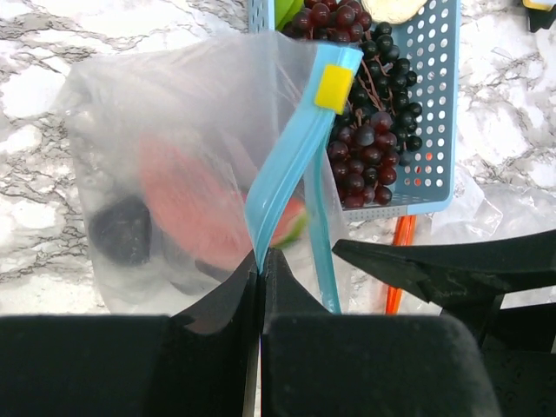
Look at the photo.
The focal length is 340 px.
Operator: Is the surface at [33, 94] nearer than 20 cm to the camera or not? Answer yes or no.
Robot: No
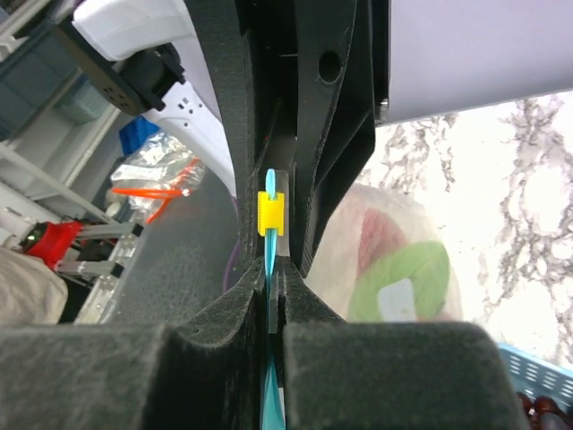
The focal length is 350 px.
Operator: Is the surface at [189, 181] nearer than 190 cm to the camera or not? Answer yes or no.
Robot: Yes
